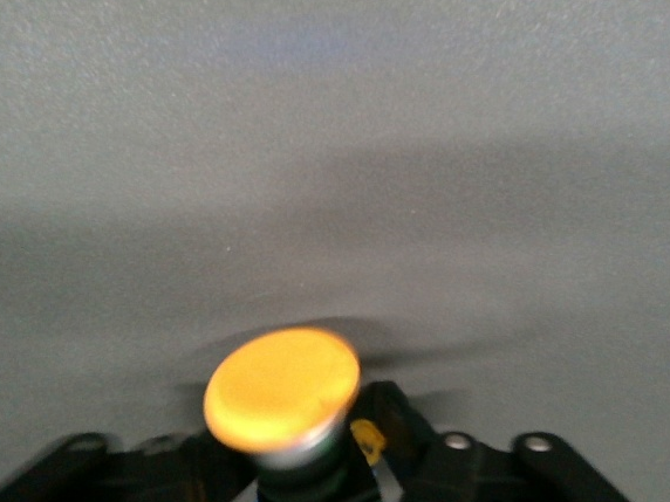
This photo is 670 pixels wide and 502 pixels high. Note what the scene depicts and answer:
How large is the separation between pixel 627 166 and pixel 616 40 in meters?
0.04

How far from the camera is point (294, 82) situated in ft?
0.41

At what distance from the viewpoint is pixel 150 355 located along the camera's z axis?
0.15 metres

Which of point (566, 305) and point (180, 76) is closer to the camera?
point (180, 76)

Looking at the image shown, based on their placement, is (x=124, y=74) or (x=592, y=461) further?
(x=592, y=461)

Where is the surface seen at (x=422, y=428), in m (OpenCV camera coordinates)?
(0.023, 0.047, 0.120)

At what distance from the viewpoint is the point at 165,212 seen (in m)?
0.14

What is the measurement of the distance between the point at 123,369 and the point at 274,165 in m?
0.09

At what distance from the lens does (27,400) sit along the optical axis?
0.507ft

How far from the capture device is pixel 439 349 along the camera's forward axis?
0.492 feet

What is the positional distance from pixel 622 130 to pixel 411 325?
0.284 ft

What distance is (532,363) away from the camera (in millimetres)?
152

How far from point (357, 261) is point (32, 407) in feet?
0.40

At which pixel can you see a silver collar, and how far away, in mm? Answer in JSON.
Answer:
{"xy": [306, 449], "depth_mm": 113}

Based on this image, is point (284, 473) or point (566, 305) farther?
point (566, 305)

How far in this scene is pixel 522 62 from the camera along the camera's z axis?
0.12m

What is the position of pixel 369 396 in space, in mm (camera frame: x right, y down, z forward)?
(11, 47, 148)

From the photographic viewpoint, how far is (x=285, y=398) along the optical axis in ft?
0.38
